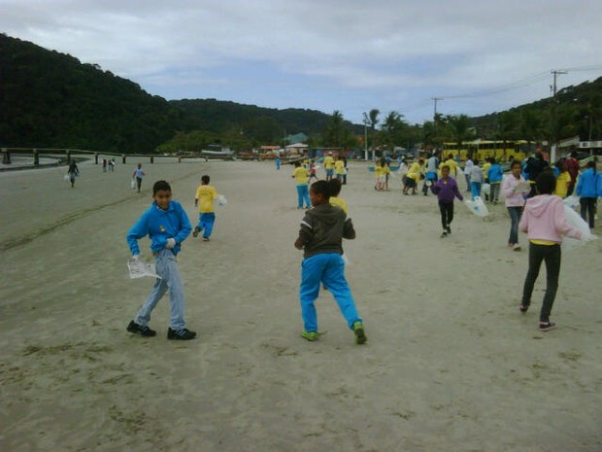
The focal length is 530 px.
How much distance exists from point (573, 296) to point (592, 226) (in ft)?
20.7

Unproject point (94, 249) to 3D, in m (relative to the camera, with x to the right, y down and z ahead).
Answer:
(-4.08, 0.46, 10.51)

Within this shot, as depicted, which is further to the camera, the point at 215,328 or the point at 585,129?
the point at 585,129

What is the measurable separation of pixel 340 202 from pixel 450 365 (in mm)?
3172

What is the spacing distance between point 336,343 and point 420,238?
6.60 metres

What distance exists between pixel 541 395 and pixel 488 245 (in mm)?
6704

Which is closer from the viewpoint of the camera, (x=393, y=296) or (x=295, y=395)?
(x=295, y=395)

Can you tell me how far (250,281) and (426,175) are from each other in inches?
578

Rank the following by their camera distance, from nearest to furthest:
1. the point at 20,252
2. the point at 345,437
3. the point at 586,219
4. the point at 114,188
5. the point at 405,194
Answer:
the point at 345,437, the point at 20,252, the point at 586,219, the point at 405,194, the point at 114,188

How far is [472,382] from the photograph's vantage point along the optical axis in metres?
4.15

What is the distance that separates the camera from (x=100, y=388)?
412 cm

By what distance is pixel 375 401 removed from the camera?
3834 millimetres

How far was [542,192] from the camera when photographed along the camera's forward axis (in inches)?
220

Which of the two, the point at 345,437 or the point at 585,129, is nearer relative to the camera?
the point at 345,437

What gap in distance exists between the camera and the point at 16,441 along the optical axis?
3.36 metres

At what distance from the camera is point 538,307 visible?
6148 millimetres

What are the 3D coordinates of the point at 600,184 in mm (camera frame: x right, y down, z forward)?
(6506, -907, 11531)

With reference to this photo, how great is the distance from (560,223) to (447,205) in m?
5.97

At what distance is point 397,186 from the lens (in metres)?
27.2

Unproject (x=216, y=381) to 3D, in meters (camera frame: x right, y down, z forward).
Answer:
(-0.68, 1.24, 4.24)

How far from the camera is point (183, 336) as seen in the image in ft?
17.1

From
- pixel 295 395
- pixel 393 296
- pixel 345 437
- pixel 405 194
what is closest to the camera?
pixel 345 437

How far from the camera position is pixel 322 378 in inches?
167
